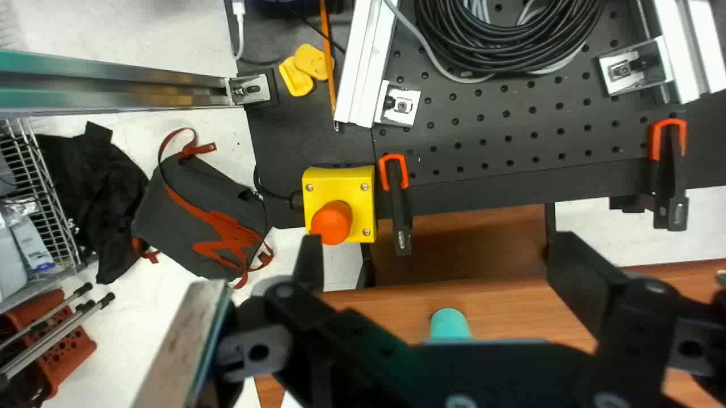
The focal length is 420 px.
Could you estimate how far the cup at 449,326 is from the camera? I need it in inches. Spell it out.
seventeen inches
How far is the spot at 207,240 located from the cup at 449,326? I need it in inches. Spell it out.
forty inches
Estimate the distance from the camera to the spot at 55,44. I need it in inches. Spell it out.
forty-nine inches
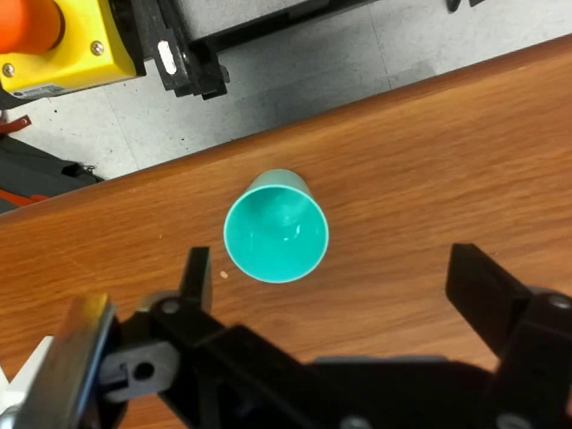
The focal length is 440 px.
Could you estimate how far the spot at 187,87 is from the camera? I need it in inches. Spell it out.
eleven inches
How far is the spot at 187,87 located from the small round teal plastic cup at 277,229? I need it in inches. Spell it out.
four inches
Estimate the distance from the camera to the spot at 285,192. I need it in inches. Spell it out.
eleven inches
